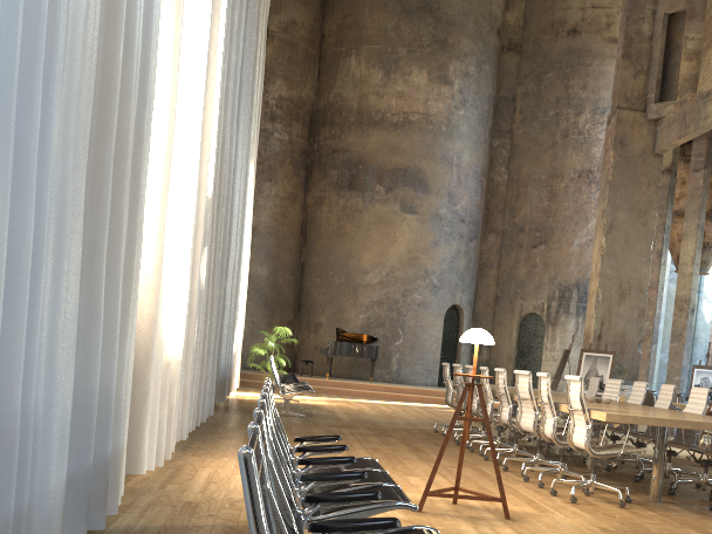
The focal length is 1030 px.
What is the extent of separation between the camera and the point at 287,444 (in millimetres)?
5938

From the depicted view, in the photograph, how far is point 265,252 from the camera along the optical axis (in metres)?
27.7

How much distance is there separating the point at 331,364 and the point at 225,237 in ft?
44.9

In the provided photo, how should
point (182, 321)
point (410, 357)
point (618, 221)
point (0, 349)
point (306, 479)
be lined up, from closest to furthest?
1. point (0, 349)
2. point (306, 479)
3. point (182, 321)
4. point (618, 221)
5. point (410, 357)

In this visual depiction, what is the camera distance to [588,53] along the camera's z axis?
28.5 m

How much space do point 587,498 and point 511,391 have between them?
3.48 metres

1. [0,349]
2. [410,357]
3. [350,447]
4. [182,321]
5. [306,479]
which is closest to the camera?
[0,349]

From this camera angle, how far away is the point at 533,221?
2866 centimetres

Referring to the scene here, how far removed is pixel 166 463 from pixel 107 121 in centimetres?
435

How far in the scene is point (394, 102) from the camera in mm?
27777

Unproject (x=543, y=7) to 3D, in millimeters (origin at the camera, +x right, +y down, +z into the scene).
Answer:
(5172, -6985, 29431)

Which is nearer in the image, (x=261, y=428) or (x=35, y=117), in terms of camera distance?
(x=261, y=428)

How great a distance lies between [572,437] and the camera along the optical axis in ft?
27.9

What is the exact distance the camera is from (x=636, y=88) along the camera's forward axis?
21.6m

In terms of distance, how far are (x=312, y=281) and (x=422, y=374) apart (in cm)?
393

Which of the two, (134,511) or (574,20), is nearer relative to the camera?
(134,511)

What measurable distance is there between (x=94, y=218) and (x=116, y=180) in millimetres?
429

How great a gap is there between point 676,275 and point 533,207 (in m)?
5.02

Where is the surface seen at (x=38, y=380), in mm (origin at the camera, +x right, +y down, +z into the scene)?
(-1110, 399, 3667)

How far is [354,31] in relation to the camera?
2839 cm

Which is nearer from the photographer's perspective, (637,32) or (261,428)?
(261,428)

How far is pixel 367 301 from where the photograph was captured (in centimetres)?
2739

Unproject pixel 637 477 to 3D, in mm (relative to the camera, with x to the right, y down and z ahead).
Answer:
(2860, 2110, 10128)
